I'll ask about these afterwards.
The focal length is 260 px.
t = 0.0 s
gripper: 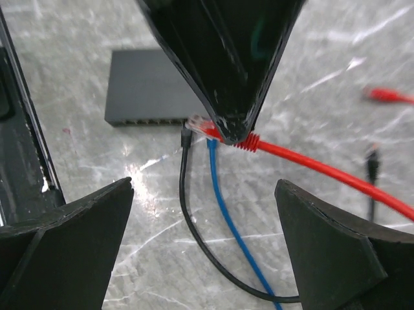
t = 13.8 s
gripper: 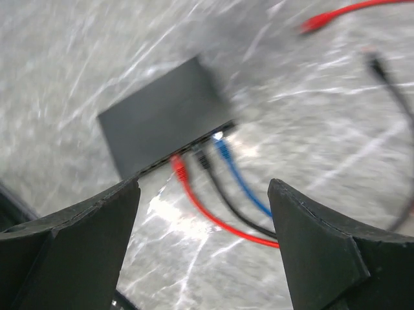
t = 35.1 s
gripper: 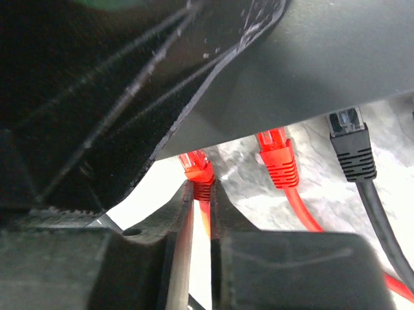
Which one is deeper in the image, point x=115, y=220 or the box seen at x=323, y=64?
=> Point x=115, y=220.
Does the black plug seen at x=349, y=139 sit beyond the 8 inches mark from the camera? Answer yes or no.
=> No.
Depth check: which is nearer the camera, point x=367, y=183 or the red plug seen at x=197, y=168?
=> Point x=367, y=183.
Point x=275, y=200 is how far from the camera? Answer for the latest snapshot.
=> 5.5 inches.
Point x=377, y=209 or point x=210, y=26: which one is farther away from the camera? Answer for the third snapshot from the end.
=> Point x=377, y=209.
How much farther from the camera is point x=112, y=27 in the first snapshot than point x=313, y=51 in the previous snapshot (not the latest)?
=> 2.3 inches.
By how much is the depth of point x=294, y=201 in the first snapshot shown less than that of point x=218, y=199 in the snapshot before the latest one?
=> 7.6 inches.
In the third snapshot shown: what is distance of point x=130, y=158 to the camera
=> 2.5 inches.
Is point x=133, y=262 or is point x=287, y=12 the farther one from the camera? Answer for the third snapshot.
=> Point x=287, y=12.
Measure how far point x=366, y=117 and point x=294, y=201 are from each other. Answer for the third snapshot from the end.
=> 10.6 inches.
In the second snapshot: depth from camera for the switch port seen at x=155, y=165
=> 12.7 inches.
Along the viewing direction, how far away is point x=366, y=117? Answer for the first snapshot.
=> 12.6 inches.
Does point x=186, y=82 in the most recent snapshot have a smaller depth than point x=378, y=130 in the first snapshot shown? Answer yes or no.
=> Yes.
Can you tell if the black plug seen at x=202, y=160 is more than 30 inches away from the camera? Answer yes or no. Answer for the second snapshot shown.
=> No.
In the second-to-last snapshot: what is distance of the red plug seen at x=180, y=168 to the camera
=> 12.2 inches.
